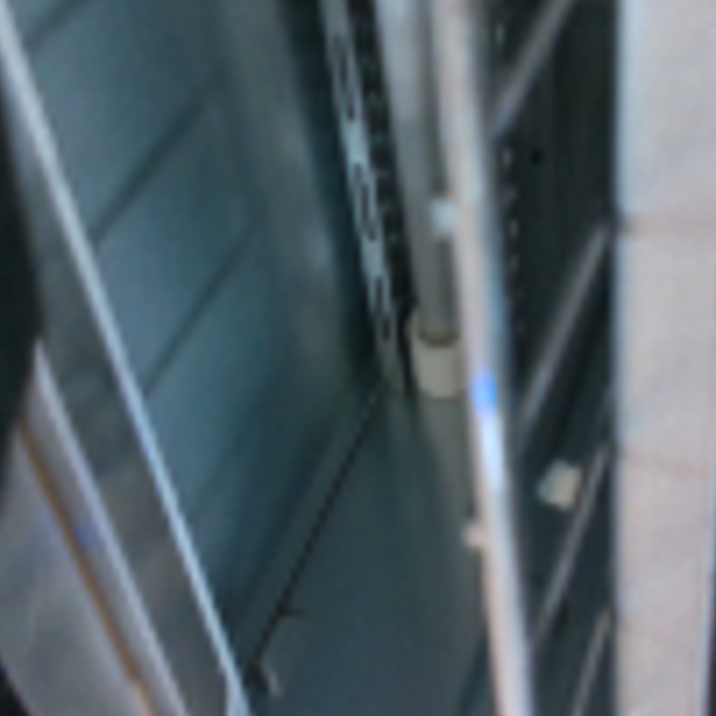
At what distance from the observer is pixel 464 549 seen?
0.192 m

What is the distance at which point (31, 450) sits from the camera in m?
0.123

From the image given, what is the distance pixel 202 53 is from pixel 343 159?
0.048m

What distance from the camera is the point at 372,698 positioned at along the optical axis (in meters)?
0.177

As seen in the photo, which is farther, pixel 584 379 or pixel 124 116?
pixel 584 379

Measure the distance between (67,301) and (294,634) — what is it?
8.9 centimetres

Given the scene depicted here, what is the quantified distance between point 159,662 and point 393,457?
7.8 cm

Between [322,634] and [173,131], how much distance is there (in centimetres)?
8.5

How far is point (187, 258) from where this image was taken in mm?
157

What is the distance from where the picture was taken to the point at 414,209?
19.7 cm

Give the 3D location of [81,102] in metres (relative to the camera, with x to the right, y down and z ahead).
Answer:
(-0.042, -0.029, 0.133)

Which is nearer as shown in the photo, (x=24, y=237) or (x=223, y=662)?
(x=24, y=237)

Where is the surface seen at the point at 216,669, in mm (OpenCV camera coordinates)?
(-26, 43, 160)

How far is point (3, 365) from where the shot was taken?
0.116 metres

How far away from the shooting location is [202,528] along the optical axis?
171mm

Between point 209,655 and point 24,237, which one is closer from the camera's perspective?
point 24,237

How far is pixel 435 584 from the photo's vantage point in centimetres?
18.9

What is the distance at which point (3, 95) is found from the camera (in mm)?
108

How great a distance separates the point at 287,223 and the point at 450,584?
0.221ft

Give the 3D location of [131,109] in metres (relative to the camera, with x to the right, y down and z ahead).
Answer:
(-0.036, -0.030, 0.141)
